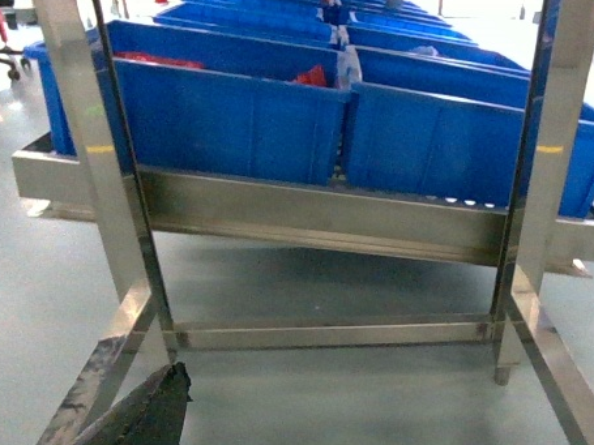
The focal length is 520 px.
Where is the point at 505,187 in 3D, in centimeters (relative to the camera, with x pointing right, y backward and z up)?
(36.8, -89.2, 6.3)

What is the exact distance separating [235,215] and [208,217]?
1.79 inches

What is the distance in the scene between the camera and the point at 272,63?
44.88 inches

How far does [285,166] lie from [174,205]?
0.19 meters

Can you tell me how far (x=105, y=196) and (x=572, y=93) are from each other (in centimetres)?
63.0

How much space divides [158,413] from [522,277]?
2.507ft

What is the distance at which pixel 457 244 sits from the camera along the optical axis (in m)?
0.88

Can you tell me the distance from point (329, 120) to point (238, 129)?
0.483 ft

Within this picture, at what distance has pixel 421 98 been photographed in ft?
2.69

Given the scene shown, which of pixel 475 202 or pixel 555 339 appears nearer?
pixel 555 339

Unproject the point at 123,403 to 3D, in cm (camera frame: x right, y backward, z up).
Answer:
(-2.8, -8.4, -2.9)

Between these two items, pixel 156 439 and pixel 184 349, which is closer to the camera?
pixel 156 439

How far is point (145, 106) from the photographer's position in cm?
85.2

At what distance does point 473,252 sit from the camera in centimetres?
88.5

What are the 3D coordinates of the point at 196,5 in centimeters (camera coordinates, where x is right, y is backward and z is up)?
(-27.4, -151.5, 59.9)

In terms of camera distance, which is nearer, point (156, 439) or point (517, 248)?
point (156, 439)

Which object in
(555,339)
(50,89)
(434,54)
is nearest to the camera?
(555,339)

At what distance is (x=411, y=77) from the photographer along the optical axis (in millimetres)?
1139

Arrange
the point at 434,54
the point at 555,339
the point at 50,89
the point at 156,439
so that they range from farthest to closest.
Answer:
the point at 434,54 → the point at 50,89 → the point at 555,339 → the point at 156,439

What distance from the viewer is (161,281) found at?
864mm

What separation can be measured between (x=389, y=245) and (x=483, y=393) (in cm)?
30.2

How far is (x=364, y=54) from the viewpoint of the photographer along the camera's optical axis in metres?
1.12

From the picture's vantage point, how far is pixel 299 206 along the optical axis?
85.7 cm
